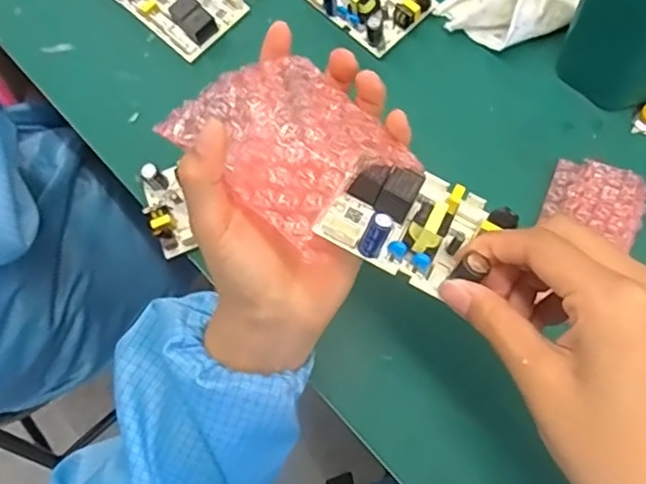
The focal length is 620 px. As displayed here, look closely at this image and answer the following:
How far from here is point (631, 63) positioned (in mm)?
371

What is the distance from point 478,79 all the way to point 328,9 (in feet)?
0.397

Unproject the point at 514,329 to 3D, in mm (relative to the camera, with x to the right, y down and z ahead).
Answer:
(75, 34, 237)

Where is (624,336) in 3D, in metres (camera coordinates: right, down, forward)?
(0.101, 0.032, 0.204)

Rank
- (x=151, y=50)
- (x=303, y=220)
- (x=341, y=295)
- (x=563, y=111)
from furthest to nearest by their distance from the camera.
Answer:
(x=151, y=50) > (x=563, y=111) > (x=341, y=295) > (x=303, y=220)

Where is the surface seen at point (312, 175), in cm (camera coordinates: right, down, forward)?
(-0.4, -2.8, 25.9)

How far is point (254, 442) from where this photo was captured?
12.60 inches

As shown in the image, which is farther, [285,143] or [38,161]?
[38,161]

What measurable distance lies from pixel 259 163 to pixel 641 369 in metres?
0.170

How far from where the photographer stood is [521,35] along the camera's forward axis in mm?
422

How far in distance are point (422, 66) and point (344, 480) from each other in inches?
14.13

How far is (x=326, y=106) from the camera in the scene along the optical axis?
27.8cm

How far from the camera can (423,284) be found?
0.270 meters

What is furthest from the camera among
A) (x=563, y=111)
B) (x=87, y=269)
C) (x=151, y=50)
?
(x=87, y=269)

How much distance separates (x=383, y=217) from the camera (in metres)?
0.259

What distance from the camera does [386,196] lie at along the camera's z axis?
0.281 metres

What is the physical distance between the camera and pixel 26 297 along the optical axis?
0.568 meters

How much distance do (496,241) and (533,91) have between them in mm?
220

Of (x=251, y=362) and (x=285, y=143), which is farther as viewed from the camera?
(x=251, y=362)

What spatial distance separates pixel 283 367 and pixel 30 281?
34.6 centimetres

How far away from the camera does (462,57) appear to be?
17.39 inches

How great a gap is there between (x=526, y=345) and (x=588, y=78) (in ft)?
0.805

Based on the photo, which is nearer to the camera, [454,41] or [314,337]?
[314,337]
